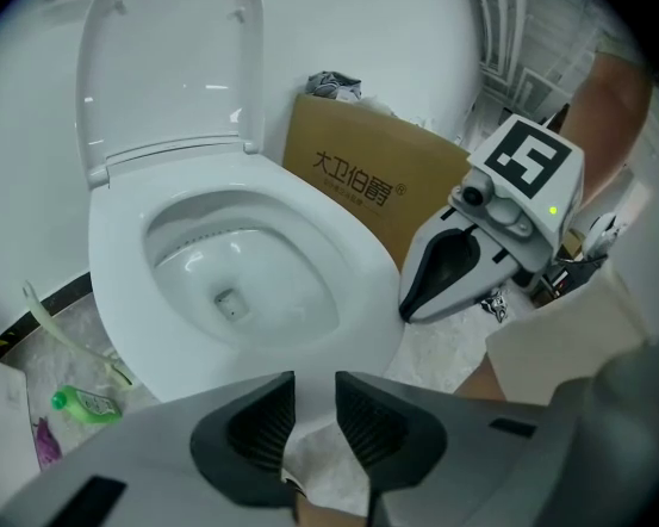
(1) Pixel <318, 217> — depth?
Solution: about 29.8 centimeters
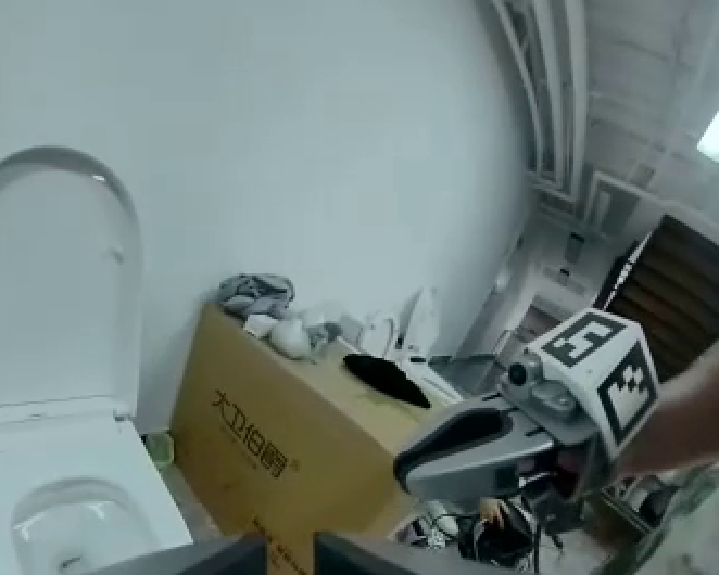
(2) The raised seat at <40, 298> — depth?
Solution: about 43.9 centimeters
